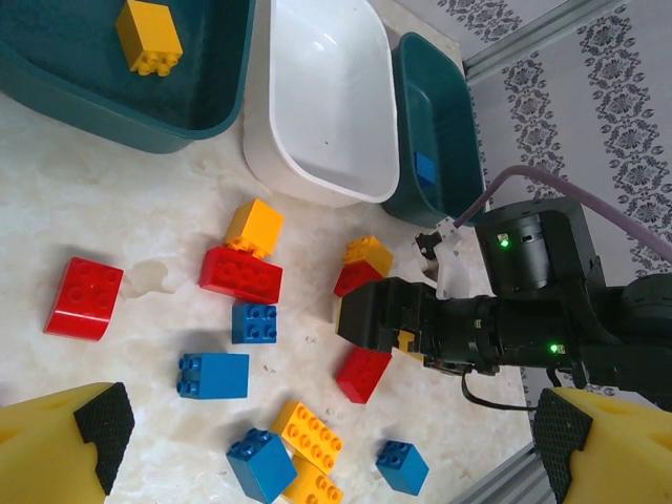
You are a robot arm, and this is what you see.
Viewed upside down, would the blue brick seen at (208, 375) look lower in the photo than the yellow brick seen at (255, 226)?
No
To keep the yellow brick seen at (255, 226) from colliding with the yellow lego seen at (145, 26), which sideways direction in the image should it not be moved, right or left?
Left
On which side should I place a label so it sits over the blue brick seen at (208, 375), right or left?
Left
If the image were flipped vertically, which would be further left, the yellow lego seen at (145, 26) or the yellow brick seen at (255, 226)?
The yellow lego
